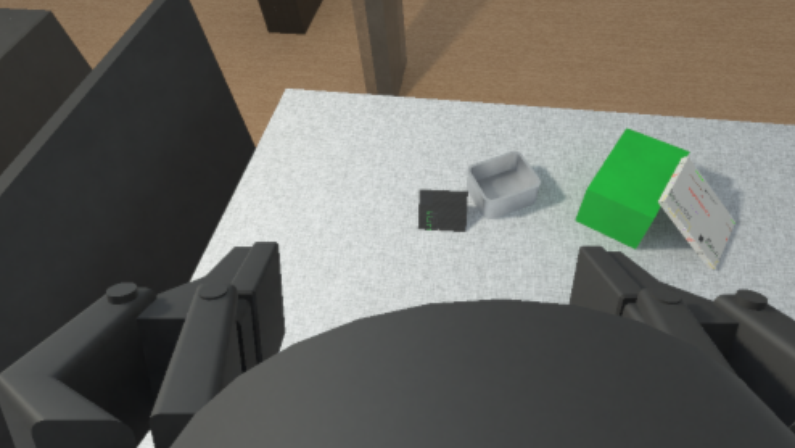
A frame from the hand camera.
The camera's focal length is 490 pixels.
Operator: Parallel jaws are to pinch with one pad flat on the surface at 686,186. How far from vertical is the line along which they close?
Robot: 40 deg.
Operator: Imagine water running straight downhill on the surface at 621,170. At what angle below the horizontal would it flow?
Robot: 0 deg.
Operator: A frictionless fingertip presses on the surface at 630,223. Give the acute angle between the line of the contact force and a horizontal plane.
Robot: 0 deg.
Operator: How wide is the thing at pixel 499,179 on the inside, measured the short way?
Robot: 2.5 inches.
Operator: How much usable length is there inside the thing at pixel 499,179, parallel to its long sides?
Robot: 3.0 inches.
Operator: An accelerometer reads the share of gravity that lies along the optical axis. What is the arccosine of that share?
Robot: 35 deg.
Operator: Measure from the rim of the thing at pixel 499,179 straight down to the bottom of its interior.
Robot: 1.4 inches.
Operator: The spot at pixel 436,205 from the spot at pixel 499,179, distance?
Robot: 4.4 inches.
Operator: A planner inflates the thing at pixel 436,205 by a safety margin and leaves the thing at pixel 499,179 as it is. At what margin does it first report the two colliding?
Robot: 0.6 inches.
